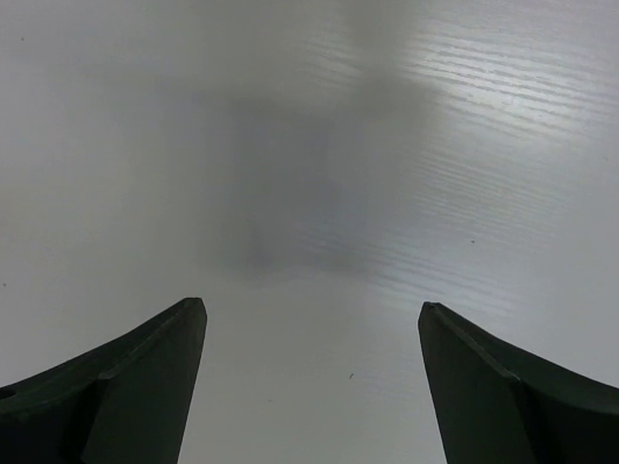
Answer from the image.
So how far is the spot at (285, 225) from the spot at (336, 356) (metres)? 0.085 metres
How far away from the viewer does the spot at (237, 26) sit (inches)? 8.0 inches
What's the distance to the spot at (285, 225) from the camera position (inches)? 9.3 inches
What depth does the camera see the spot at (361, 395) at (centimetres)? 27.0 centimetres
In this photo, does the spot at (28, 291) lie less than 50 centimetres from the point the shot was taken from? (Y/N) Y
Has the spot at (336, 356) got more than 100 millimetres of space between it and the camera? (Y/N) Y
